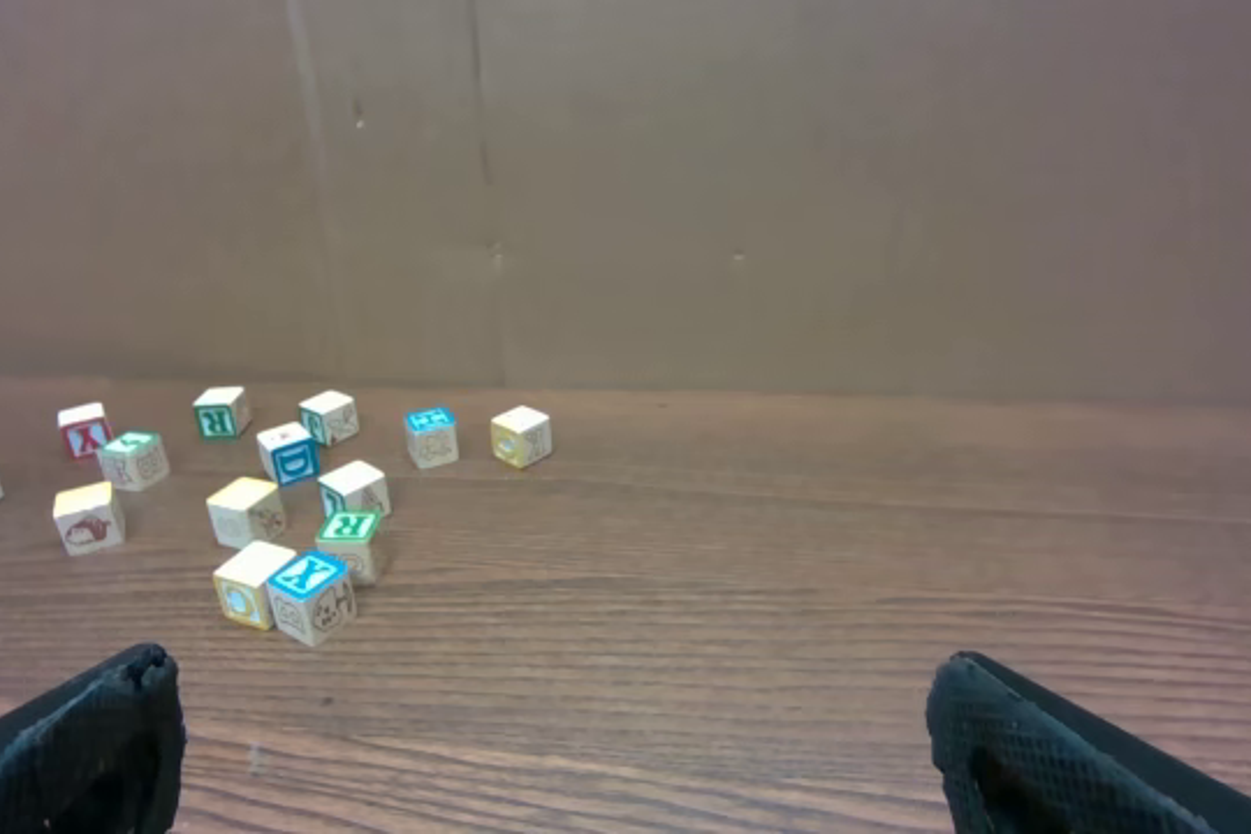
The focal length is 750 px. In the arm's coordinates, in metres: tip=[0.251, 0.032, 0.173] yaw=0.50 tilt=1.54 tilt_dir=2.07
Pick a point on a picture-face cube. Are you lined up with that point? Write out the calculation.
Picture-face cube: at (242, 578)
Going straight down, the gripper lands: below the picture
Error right in the picture ≈ -0.174 m
Error up in the picture ≈ 0.231 m
Picture right, in the arm's axes = (cos(yaw), sin(yaw)) = (cos(0.50), sin(0.50)) = (0.878, 0.479)
Picture up, in the arm's axes = (-sin(yaw), cos(yaw)) = (-0.479, 0.878)
Move = error right × picture right + error up × picture up = -0.174 × (0.878, 0.479) + 0.231 × (-0.479, 0.878) = (-0.263, 0.119) m
New position = tip + move = (0.251, 0.032) + (-0.263, 0.119) = (-0.012, 0.151) m
Length of the move = √((-0.263)² + 0.119²) = 0.289 m
Lined up (within 0.02 m)? 0.289 ≥ 0.02, so no
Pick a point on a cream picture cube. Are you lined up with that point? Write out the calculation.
Cream picture cube: at (246, 510)
Going straight down, the gripper lands: below the picture
Error right in the picture ≈ -0.197 m
Error up in the picture ≈ 0.294 m
Picture right, in the arm's axes = (cos(yaw), sin(yaw)) = (cos(0.50), sin(0.50)) = (0.878, 0.479)
Picture up, in the arm's axes = (-sin(yaw), cos(yaw)) = (-0.479, 0.878)
Move = error right × picture right + error up × picture up = -0.197 × (0.878, 0.479) + 0.294 × (-0.479, 0.878) = (-0.314, 0.164) m
New position = tip + move = (0.251, 0.032) + (-0.314, 0.164) = (-0.063, 0.196) m
Length of the move = √((-0.314)² + 0.164²) = 0.354 m
Lined up (within 0.02 m)? 0.354 ≥ 0.02, so no
